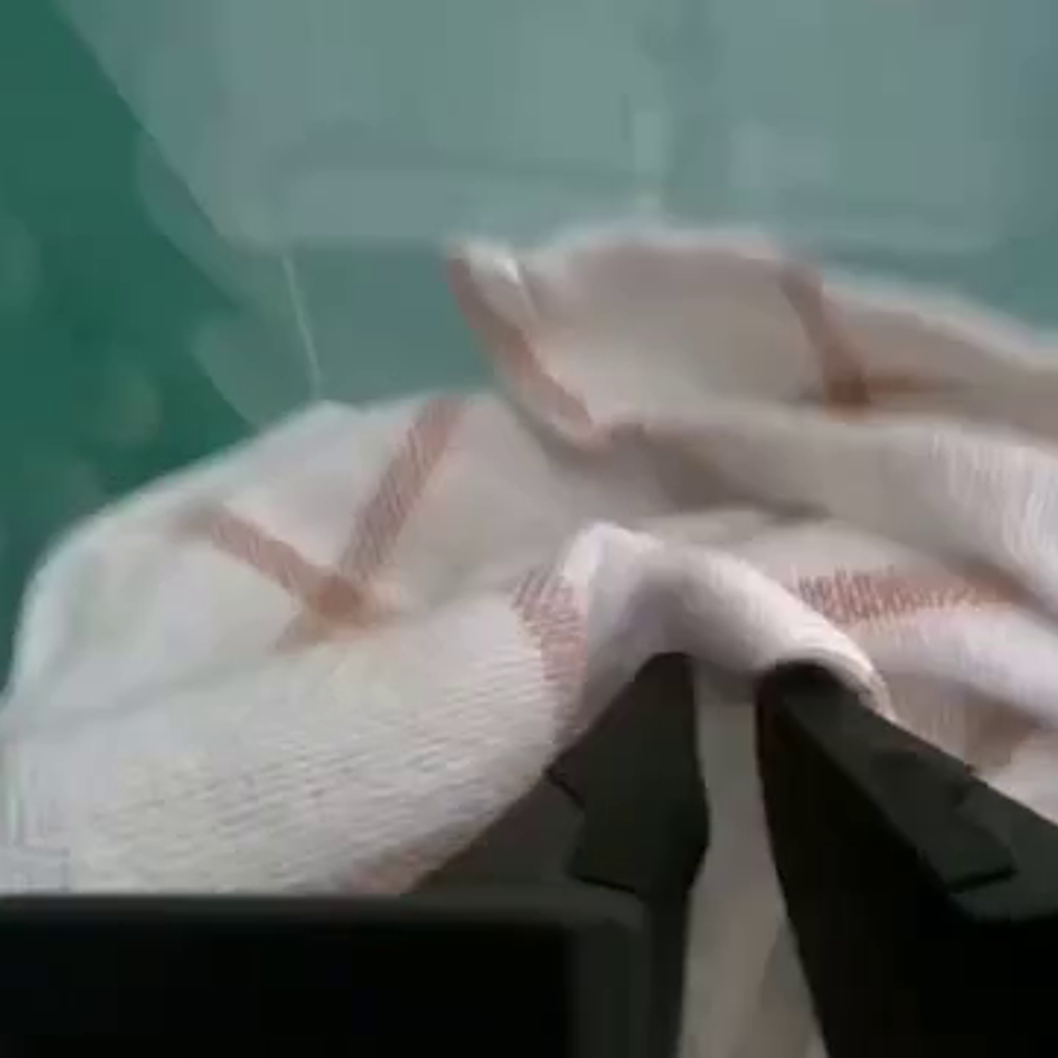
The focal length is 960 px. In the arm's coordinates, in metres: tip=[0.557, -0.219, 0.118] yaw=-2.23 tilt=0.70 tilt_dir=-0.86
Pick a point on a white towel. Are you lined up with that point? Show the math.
White towel: pixel (574, 589)
Where the gripper would land if lowered straight down: (740, 694)
Gap right in the picture ≈ -0.020 m
Gap up in the picture ≈ 0.011 m
Picture right, in the arm's axes = (cos(yaw), sin(yaw)) = (cos(-2.23), sin(-2.23)) = (-0.612, -0.790)
Picture up, in the arm's axes = (-sin(yaw), cos(yaw)) = (0.790, -0.612)
Move = gap right * picture right + gap up * picture up = -0.020 * (-0.612, -0.790) + 0.011 * (0.790, -0.612) = (0.021, 0.009) m
Goal = tip + move = (0.557, -0.219) + (0.021, 0.009) = (0.578, -0.210) m
Length of the move = sqrt(0.021^2 + 0.009^2) = 0.023 m
Lined up (within 0.02 m)? 0.023 >= 0.02, so no
